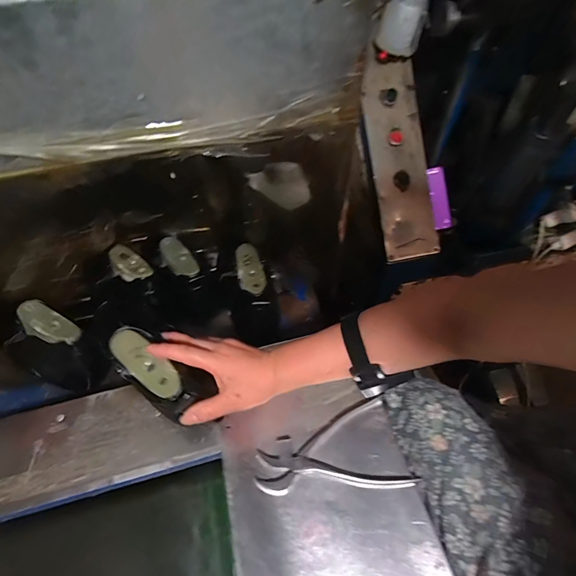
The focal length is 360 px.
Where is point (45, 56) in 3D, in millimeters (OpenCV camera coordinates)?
(-195, -186, 289)

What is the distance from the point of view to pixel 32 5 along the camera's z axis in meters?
0.259

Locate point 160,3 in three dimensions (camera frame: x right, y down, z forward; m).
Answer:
(-0.100, -0.225, 0.284)

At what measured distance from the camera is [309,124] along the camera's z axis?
0.402m

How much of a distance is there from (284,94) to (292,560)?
49.5cm

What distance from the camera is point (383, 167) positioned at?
0.802 metres

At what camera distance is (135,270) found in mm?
604

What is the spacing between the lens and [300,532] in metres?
0.412

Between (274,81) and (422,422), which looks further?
(422,422)

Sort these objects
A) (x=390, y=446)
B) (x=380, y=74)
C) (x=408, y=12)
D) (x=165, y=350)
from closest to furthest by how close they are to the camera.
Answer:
(x=165, y=350)
(x=390, y=446)
(x=408, y=12)
(x=380, y=74)

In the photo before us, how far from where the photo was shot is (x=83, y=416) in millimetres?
505

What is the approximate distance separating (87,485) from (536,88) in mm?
1152

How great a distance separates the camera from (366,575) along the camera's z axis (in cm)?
38.8

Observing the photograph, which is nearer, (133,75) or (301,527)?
(133,75)

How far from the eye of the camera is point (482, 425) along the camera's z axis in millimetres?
436

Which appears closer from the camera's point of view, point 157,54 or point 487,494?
point 157,54

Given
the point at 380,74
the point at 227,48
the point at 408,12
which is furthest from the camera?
the point at 380,74

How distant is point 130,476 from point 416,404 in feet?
1.231

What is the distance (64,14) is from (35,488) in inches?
20.27

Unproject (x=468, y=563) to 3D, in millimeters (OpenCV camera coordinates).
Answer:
(189, 288, 377)

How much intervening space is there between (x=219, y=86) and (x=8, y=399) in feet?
1.951

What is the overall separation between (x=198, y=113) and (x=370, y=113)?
1.751 feet

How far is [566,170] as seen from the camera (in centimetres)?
65.0
